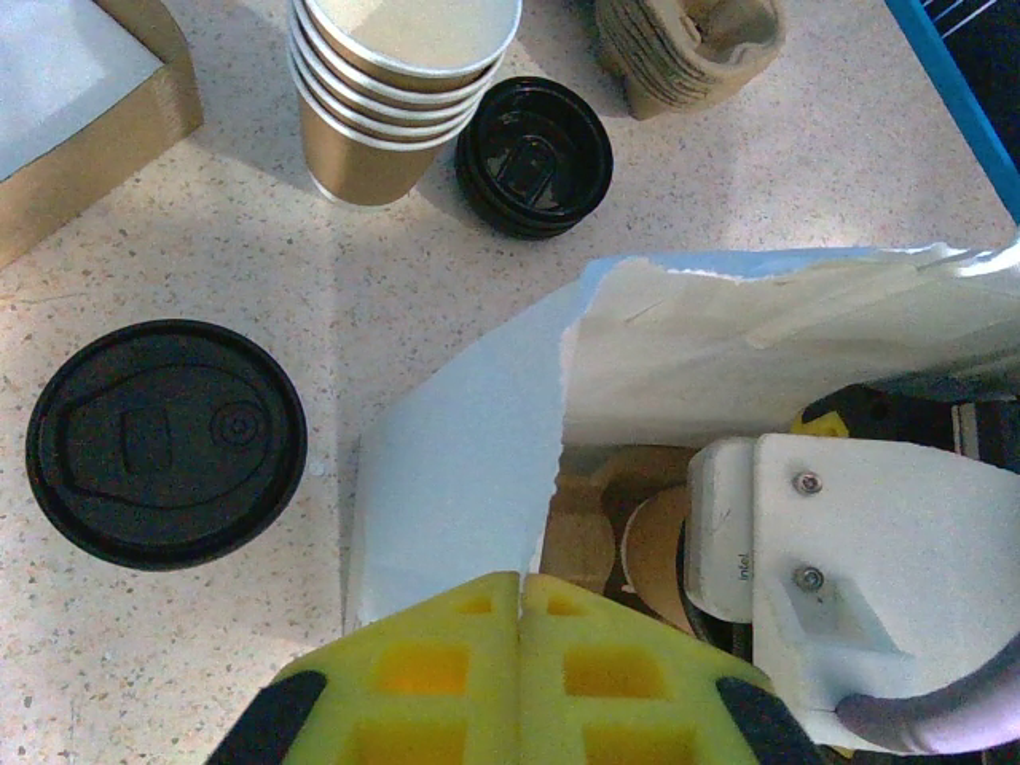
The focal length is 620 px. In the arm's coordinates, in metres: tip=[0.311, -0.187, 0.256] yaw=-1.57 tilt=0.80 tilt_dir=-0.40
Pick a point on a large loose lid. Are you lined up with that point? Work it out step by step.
Large loose lid: at (164, 443)
Going straight down, the gripper lands at: (347, 562)
Gap right in the image ≈ -0.072 m
Gap up in the image ≈ 0.041 m
Image right, in the arm's axes = (cos(yaw), sin(yaw)) = (cos(-1.57), sin(-1.57)) = (0.001, -1.000)
Image up, in the arm's axes = (-sin(yaw), cos(yaw)) = (1.000, 0.001)
Move = gap right · image right + gap up · image up = -0.072 · (0.001, -1.000) + 0.041 · (1.000, 0.001) = (0.041, 0.072) m
Target = tip + move = (0.311, -0.187) + (0.041, 0.072) = (0.352, -0.115) m
Length of the move = √(0.041² + 0.072²) = 0.083 m
Lined up (within 0.02 m)? 0.083 ≥ 0.02, so no
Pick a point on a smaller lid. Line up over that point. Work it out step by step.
Smaller lid: at (534, 155)
Going straight down, the gripper lands at: (347, 562)
Gap right in the image ≈ 0.092 m
Gap up in the image ≈ 0.235 m
Image right, in the arm's axes = (cos(yaw), sin(yaw)) = (cos(-1.57), sin(-1.57)) = (0.001, -1.000)
Image up, in the arm's axes = (-sin(yaw), cos(yaw)) = (1.000, 0.001)
Move = gap right · image right + gap up · image up = 0.092 · (0.001, -1.000) + 0.235 · (1.000, 0.001) = (0.235, -0.092) m
Target = tip + move = (0.311, -0.187) + (0.235, -0.092) = (0.546, -0.279) m
Length of the move = √(0.235² + (-0.092)²) = 0.252 m
Already lined up (within 0.02 m)? 0.252 ≥ 0.02, so no
